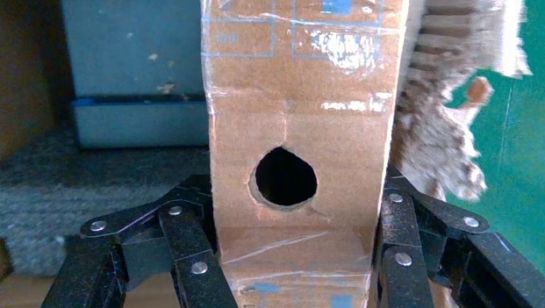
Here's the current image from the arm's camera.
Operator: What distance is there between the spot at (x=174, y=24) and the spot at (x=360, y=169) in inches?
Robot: around 11 inches
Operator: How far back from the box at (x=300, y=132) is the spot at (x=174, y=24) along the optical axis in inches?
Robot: around 9 inches
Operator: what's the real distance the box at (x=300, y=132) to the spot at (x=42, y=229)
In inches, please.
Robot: around 10 inches
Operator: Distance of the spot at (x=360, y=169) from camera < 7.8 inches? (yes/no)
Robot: yes
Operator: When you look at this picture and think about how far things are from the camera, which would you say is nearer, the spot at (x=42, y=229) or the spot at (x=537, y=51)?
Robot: the spot at (x=42, y=229)
